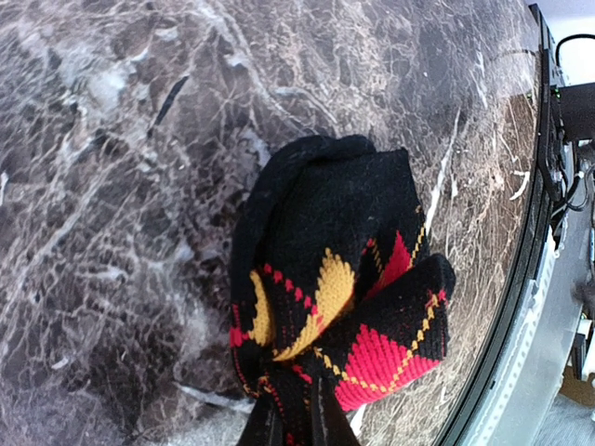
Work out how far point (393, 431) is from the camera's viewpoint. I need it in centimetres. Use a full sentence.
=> Point (393, 431) sits 14 cm from the camera.
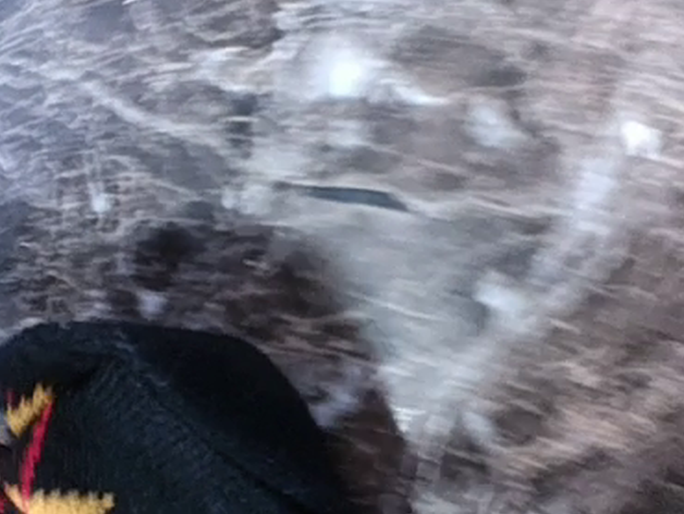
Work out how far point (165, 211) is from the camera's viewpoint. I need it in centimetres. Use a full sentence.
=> Point (165, 211) sits 10 cm from the camera.
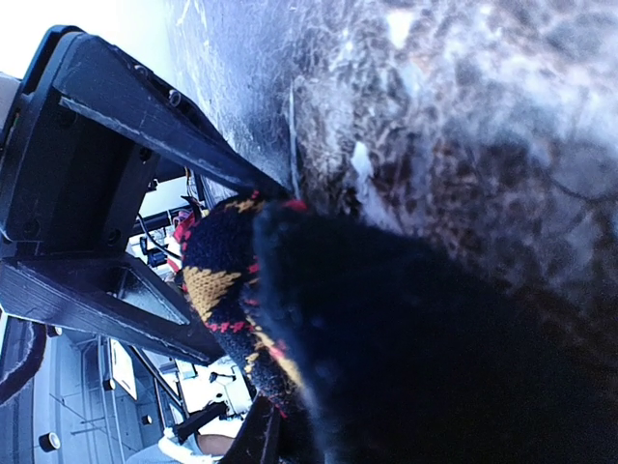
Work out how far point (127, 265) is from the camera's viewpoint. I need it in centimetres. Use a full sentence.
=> Point (127, 265) sits 12 cm from the camera.
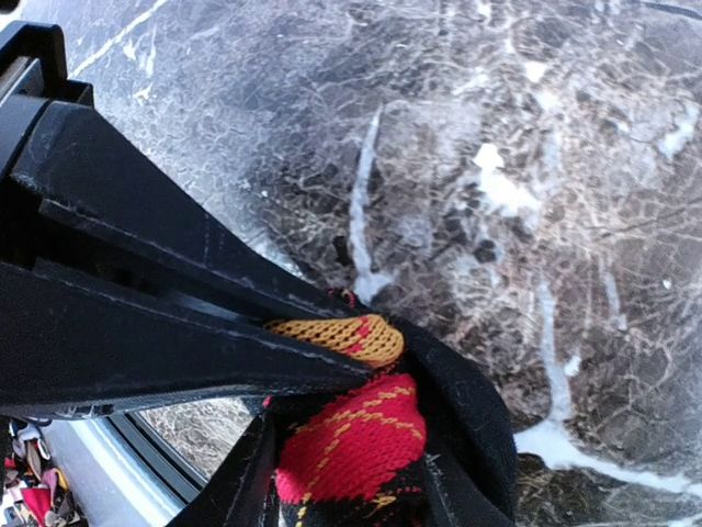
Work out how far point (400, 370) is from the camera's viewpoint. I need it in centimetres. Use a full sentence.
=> Point (400, 370) sits 9 cm from the camera.
